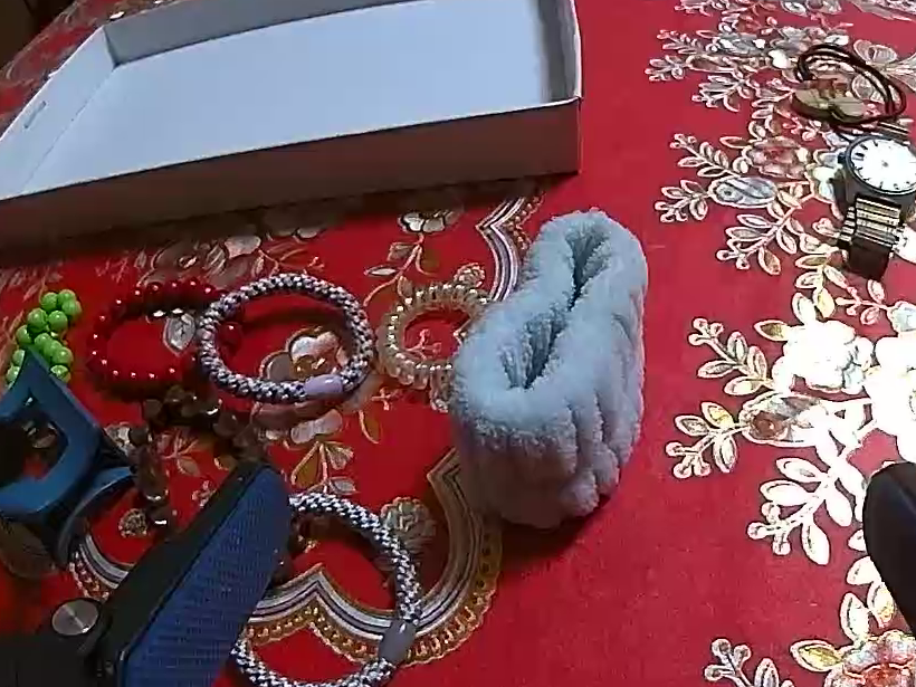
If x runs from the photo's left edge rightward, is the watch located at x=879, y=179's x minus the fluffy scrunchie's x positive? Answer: yes
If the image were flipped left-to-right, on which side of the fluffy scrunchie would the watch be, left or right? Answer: left
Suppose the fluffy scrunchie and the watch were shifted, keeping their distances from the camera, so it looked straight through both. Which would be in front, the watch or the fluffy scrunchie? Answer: the fluffy scrunchie
